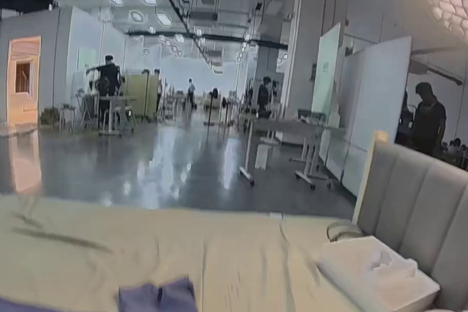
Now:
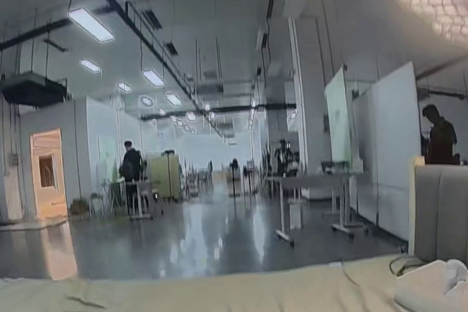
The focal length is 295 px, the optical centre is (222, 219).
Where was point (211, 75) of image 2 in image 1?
[208, 1]
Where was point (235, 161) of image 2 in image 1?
[215, 91]
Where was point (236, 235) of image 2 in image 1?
[204, 164]
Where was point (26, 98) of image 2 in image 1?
[11, 3]
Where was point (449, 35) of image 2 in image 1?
[447, 23]
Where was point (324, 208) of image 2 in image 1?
[294, 153]
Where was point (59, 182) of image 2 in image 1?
[33, 89]
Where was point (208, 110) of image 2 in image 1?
[199, 35]
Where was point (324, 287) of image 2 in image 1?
[254, 237]
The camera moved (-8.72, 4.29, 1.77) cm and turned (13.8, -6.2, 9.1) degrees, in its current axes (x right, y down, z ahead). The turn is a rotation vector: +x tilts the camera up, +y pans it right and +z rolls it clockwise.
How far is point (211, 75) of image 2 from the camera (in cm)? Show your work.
Match in image 1: (208, 1)
Lens distortion: too large to triangulate
Estimated depth ≈ 726.3 cm
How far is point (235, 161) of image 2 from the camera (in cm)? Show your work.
Match in image 1: (215, 91)
Lens distortion: too large to triangulate
Estimated depth ≈ 681.3 cm
